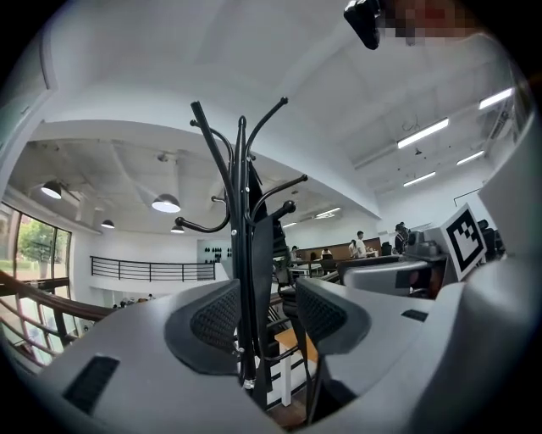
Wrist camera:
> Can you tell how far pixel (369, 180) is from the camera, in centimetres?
368.2 centimetres.
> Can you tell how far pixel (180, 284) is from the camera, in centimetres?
480.0 centimetres.
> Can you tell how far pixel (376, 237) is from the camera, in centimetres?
421.0 centimetres.
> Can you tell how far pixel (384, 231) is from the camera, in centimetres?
403.0 centimetres.
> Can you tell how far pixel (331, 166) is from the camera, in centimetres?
199.8 centimetres.
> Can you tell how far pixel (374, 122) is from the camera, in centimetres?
190.5 centimetres.
